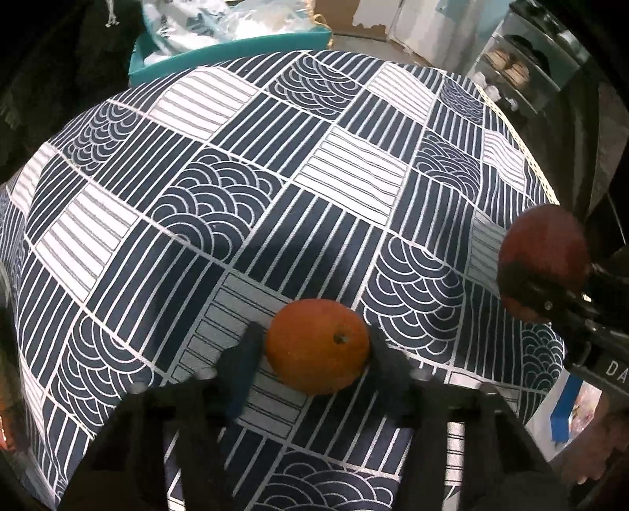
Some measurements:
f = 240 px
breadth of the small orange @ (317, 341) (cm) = 4.4
